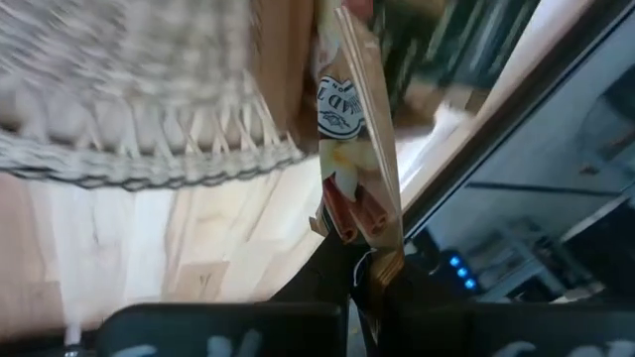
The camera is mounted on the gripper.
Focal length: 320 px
Camera-to-point (467,281) range? Use a full sentence. -> The camera depth at point (467,281) is 293.3 centimetres.
need distance point (467,281) to point (246,211)
Use a full sentence. -> Point (467,281) and point (246,211) are 315.8 centimetres apart.
Where along the depth axis is point (119,112), counting from the camera? Use a full sentence. -> Point (119,112) is at a depth of 16.2 centimetres.
18 centimetres — is point (45,337) closer than that to the camera? Return a boolean. -> false
the depth at point (469,89)? Use a full sentence. -> Along the camera's viewing axis, point (469,89) is 13.3 centimetres out.
Checking: how far is point (246,211) from my camera right now? Use a full sentence. -> From where the picture was taken, point (246,211) is about 26.4 centimetres away.
